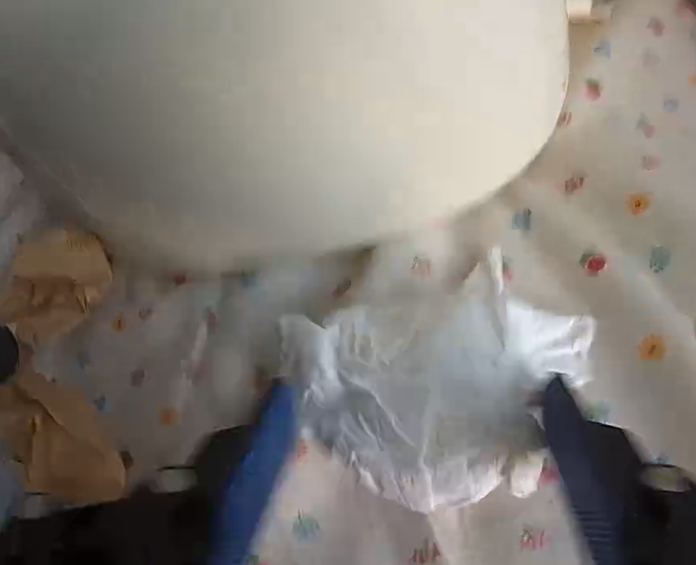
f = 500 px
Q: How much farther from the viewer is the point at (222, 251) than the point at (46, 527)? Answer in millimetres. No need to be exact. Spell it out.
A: eighty millimetres
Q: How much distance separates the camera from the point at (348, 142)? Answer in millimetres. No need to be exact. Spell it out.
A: one hundred fourteen millimetres
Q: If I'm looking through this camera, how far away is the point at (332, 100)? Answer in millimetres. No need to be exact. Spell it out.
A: one hundred three millimetres
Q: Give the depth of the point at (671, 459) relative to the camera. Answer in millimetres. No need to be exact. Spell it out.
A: one hundred five millimetres
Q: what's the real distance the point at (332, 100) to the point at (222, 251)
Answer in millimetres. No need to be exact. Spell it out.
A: sixty-four millimetres
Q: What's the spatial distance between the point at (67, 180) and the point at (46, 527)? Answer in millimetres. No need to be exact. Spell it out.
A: eighty-nine millimetres
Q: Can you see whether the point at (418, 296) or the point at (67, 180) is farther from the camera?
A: the point at (418, 296)
